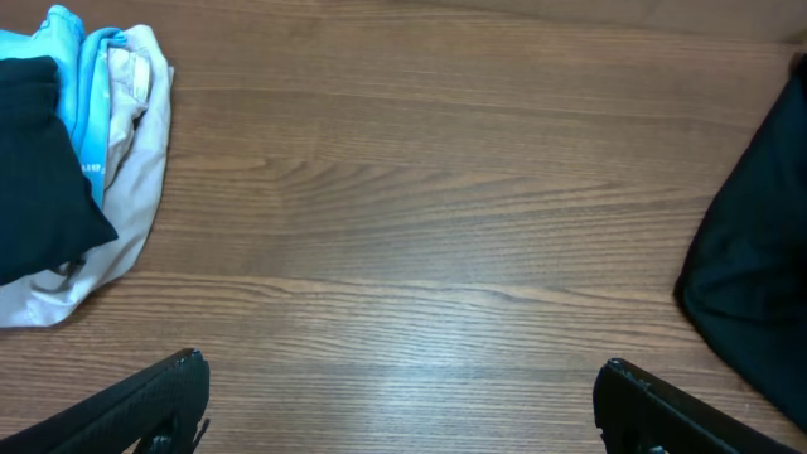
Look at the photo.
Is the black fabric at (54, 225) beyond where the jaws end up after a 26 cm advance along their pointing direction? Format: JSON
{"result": false}
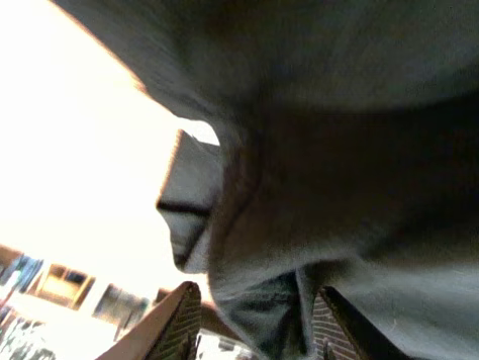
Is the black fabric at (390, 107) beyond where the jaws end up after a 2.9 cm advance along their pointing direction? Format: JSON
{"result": false}
